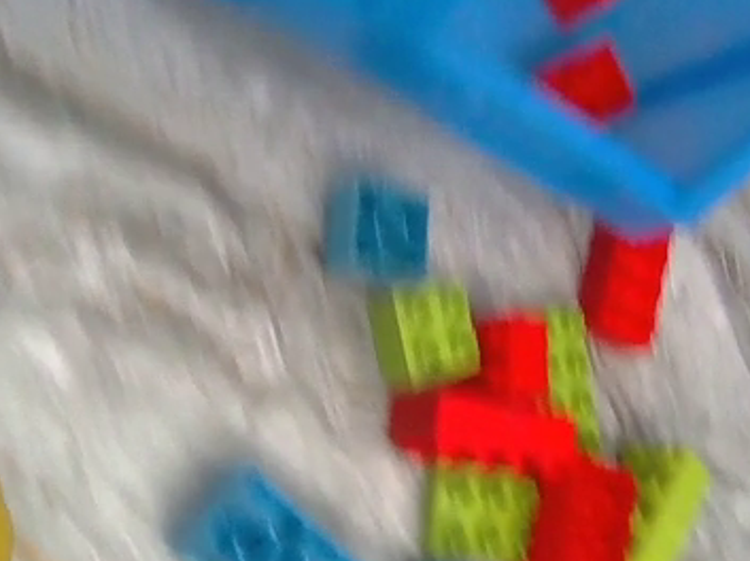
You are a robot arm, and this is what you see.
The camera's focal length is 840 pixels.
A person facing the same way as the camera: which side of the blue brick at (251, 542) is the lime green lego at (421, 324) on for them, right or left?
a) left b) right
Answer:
b)
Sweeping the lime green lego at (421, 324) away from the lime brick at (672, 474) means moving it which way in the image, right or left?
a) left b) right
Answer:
a)
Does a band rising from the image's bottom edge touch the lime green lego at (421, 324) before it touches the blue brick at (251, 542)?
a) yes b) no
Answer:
b)
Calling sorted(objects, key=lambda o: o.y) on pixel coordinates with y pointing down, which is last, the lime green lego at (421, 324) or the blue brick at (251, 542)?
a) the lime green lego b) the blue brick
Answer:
b)
